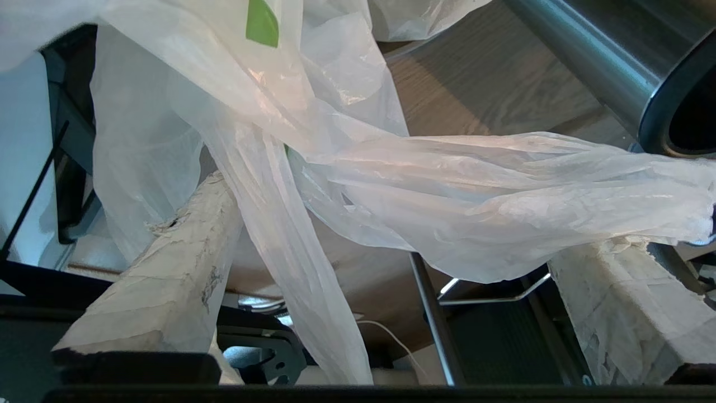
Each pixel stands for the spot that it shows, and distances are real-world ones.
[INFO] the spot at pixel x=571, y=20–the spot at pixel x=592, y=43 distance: 3 cm
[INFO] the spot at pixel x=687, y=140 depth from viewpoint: 35 cm
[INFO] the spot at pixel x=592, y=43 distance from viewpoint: 33 cm
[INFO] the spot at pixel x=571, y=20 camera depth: 34 cm
